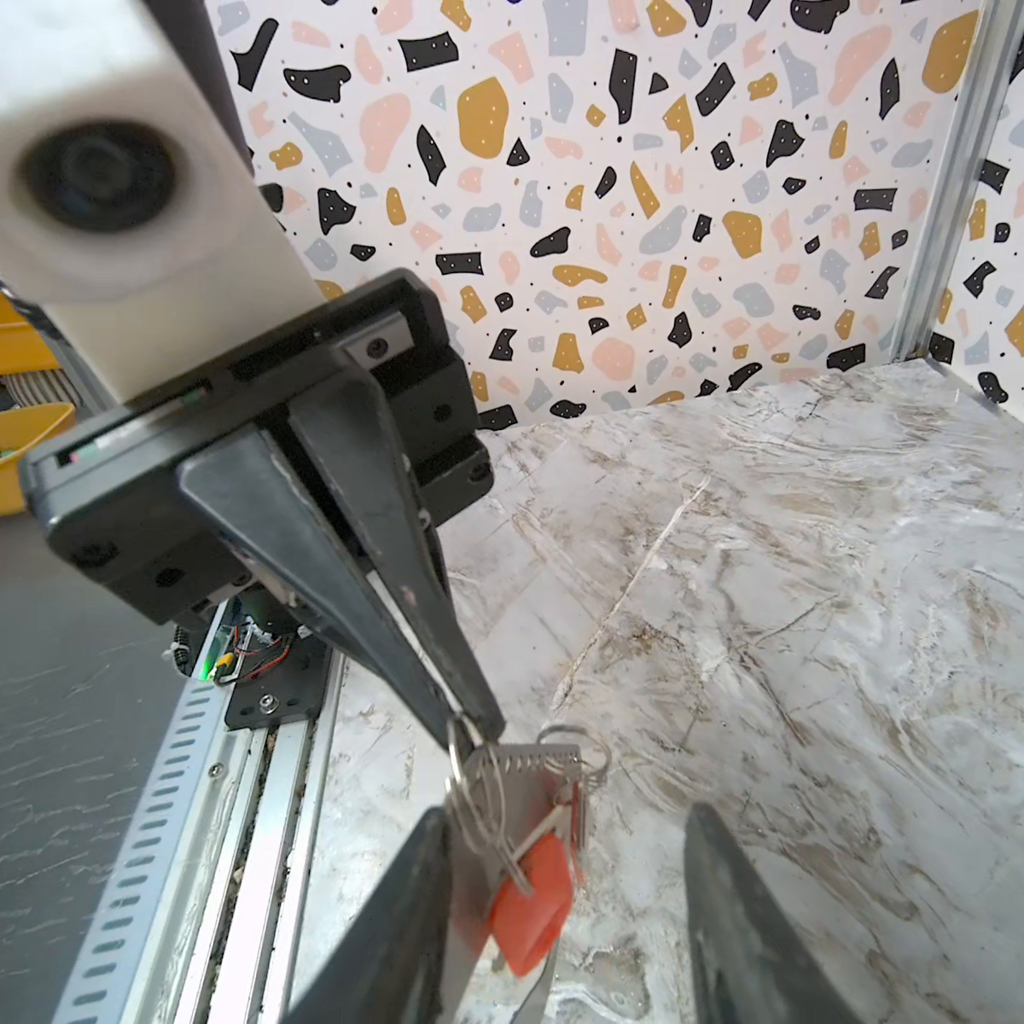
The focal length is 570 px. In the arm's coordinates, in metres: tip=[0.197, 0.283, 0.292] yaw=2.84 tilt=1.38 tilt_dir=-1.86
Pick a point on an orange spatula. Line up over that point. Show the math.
Orange spatula: at (533, 894)
Going straight down, the gripper lands at: (569, 897)
Error right in the picture ≈ -0.006 m
Error up in the picture ≈ 0.000 m
Picture right, in the arm's axes = (cos(yaw), sin(yaw)) = (cos(2.84), sin(2.84)) = (-0.955, 0.297)
Picture up, in the arm's axes = (-sin(yaw), cos(yaw)) = (-0.297, -0.955)
Move = error right × picture right + error up × picture up = -0.006 × (-0.955, 0.297) + 0.000 × (-0.297, -0.955) = (0.006, -0.002) m
Target = tip + move = (0.197, 0.283) + (0.006, -0.002) = (0.203, 0.281) m
Distance to move = √(0.006² + (-0.002)²) = 0.006 m
Already lined up (within 0.02 m)? 0.006 < 0.02, so yes
